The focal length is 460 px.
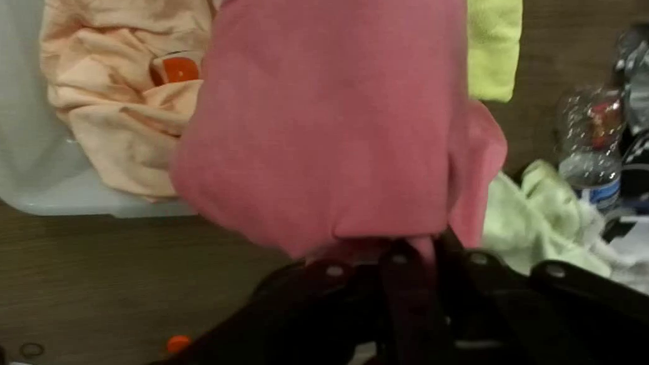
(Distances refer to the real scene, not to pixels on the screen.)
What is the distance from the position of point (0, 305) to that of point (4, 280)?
5.4 cm

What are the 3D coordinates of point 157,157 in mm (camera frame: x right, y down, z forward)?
(-146, -22, 403)

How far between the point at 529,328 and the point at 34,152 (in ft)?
1.57

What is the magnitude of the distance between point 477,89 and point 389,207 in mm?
350

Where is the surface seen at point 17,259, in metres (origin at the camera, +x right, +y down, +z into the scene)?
(-0.389, 0.097, 0.587)

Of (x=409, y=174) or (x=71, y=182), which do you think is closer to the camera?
(x=409, y=174)

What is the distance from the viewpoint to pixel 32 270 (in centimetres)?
60.2

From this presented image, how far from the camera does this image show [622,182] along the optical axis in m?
0.58

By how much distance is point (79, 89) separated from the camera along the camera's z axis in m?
0.41

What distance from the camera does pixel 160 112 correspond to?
0.39 meters

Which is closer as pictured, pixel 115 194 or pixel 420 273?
pixel 420 273

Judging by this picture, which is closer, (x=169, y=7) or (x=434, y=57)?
(x=434, y=57)

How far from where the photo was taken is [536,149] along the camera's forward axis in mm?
565

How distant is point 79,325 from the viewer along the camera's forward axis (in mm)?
676

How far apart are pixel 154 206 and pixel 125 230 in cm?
17.2

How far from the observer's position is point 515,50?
428 millimetres

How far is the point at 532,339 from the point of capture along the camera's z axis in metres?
0.09
